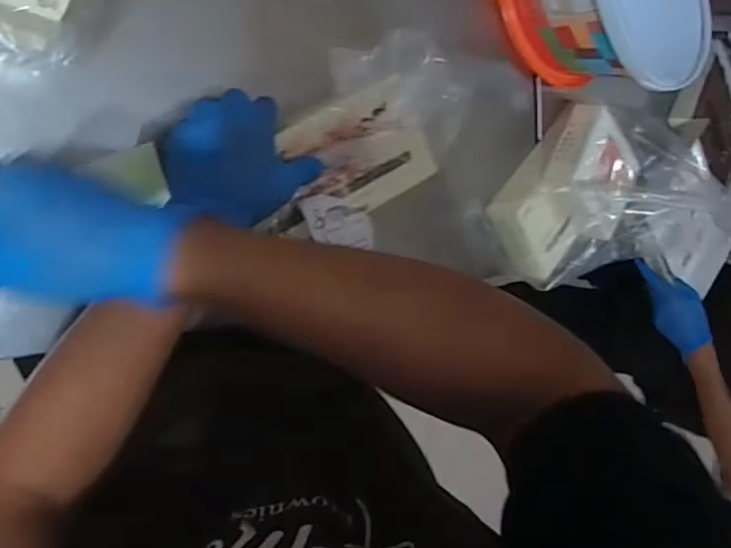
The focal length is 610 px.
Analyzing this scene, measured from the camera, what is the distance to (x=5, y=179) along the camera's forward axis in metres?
0.26

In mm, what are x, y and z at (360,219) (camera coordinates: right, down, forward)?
(-4, -48, 539)

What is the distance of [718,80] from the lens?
3.328 ft

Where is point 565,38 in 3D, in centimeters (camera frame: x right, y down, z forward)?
(24.6, -25.7, 64.0)

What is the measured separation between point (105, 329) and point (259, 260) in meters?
0.13

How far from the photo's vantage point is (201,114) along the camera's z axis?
0.46 metres

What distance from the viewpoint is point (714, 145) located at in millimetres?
955

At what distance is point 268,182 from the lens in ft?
1.51

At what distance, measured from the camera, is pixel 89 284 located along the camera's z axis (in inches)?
10.33

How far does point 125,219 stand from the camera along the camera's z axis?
0.26m

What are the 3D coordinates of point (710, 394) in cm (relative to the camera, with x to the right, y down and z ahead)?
(54.3, 17.9, 81.2)

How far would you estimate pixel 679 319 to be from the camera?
2.832 feet

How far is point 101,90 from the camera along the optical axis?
462mm
